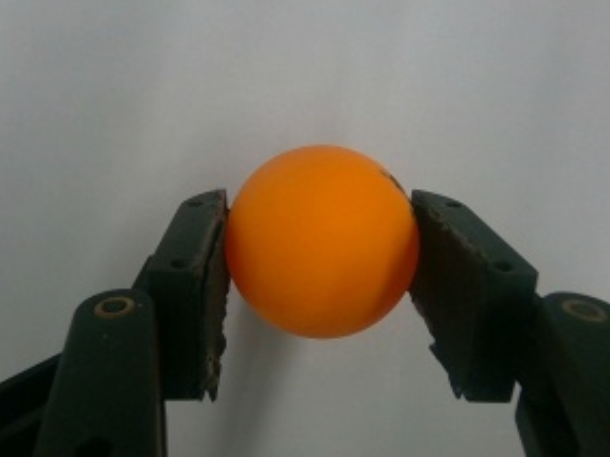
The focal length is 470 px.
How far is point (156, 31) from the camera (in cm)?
14.5
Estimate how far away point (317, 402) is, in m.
0.146
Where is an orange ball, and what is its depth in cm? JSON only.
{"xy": [320, 242], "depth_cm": 7.4}
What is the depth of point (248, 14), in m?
0.147
